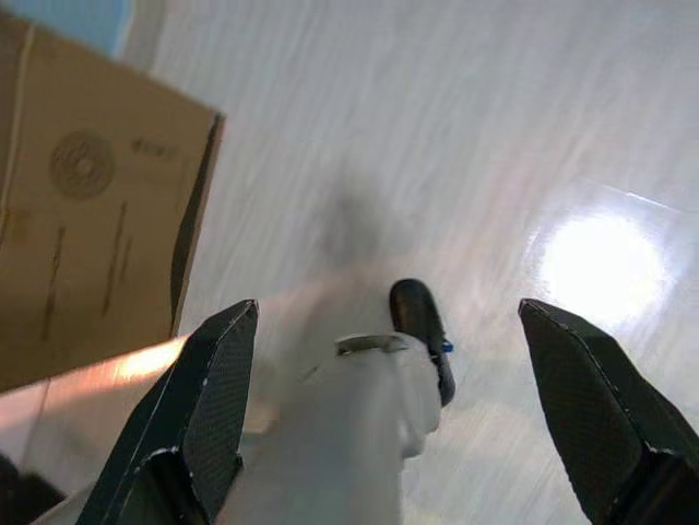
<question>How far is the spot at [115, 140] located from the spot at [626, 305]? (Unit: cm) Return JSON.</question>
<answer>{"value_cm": 65.9}</answer>
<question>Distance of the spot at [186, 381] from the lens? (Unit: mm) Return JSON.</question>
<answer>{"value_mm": 78}</answer>
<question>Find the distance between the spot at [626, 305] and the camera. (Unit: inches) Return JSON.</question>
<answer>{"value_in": 21.9}</answer>
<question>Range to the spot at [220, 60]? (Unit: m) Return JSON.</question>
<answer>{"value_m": 0.709}</answer>
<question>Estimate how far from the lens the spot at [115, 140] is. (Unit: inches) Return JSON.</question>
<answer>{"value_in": 21.2}</answer>
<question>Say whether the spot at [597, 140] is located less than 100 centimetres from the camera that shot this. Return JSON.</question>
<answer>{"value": true}</answer>
